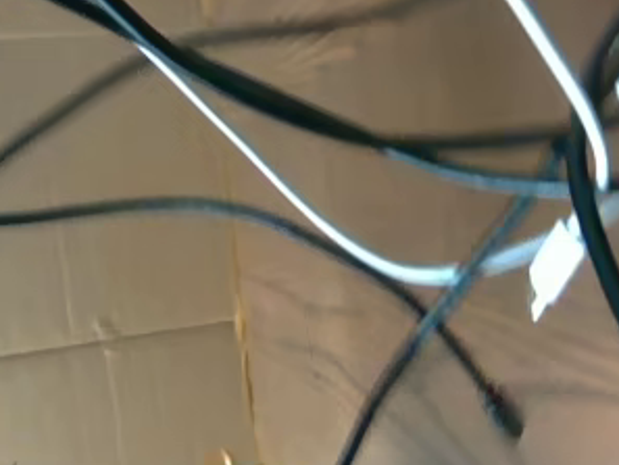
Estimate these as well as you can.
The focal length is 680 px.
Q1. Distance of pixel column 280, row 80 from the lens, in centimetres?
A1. 62.0cm

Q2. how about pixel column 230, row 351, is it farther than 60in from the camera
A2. nope

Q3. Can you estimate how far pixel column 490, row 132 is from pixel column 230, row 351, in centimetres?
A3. 64.3cm

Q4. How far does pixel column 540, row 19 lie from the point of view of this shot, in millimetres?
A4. 275mm

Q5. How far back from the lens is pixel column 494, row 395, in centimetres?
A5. 33.9cm

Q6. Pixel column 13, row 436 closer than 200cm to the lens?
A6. yep

